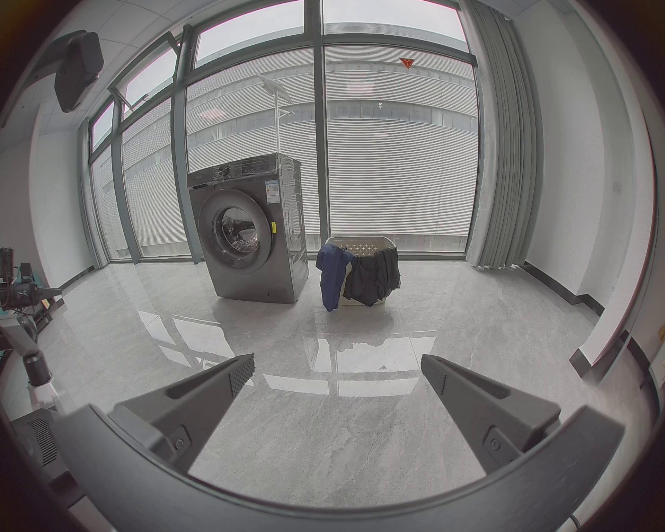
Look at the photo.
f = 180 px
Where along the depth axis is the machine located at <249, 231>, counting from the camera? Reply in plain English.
The photo places the machine located at <249, 231> at a depth of 97.2 centimeters.
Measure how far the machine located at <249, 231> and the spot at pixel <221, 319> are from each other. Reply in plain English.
The Euclidean distance from the machine located at <249, 231> to the spot at pixel <221, 319> measures 54.8 centimeters.
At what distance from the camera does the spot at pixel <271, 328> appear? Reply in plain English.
In camera coordinates, the spot at pixel <271, 328> has a depth of 89.2 centimeters.
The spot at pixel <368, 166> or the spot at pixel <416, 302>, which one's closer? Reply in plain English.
Comparing the spot at pixel <416, 302> with the spot at pixel <368, 166>, the nearer to the camera is the spot at pixel <416, 302>.
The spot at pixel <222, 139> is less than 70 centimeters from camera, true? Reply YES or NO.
NO
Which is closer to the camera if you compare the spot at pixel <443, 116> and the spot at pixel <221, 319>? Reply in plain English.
In the depth comparison of the spot at pixel <443, 116> and the spot at pixel <221, 319>, the closer one is the spot at pixel <221, 319>.
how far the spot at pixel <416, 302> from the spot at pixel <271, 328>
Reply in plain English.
The direct distance between the spot at pixel <416, 302> and the spot at pixel <271, 328> works out to 86.6 centimeters.
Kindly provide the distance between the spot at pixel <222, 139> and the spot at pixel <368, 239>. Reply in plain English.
Going straight from the spot at pixel <222, 139> to the spot at pixel <368, 239> covers 163.9 centimeters.
